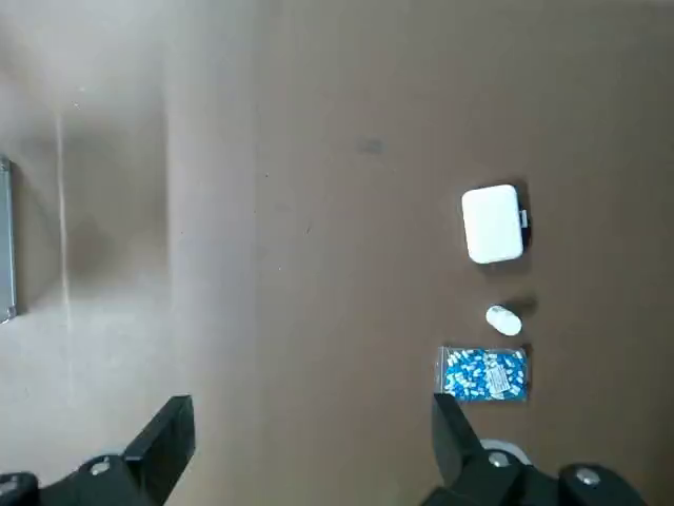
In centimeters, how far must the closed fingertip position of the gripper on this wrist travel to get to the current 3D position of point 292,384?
51.4

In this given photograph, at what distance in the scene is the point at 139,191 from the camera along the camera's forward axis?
0.61 m

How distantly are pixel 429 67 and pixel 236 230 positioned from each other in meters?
0.37

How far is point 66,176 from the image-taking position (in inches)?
23.94

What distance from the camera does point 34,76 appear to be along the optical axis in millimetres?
593

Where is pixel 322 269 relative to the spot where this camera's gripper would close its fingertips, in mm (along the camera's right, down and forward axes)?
(-15, -32, 468)

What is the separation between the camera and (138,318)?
2.072 feet

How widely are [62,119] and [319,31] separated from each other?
1.317 ft

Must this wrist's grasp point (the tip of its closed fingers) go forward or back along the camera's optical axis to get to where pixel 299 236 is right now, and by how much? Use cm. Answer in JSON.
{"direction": "forward", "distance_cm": 46.3}

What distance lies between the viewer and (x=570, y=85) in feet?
1.96

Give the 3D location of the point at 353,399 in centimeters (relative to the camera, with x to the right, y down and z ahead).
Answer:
(2.4, 22.9, 64.6)

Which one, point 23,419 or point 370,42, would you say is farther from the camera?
point 23,419

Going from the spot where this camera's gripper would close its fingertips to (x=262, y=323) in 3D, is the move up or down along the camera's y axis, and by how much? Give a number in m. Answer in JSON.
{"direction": "down", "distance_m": 0.051}

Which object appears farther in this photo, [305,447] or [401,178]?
[305,447]

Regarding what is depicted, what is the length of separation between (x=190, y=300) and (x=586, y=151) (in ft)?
2.10

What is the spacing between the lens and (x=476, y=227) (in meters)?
0.59

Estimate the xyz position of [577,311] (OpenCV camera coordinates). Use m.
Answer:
(0.373, 0.088, 0.632)

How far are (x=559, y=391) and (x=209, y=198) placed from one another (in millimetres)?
626

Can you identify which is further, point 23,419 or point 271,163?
point 23,419

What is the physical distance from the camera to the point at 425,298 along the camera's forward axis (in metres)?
0.63

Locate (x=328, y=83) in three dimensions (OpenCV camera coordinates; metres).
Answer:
(-0.015, -0.250, 0.595)

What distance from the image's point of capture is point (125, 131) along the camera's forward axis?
1.973 feet

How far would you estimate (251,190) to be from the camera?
0.61 meters

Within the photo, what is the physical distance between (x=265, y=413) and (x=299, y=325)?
0.15 metres

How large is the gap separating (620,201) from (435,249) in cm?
29.0
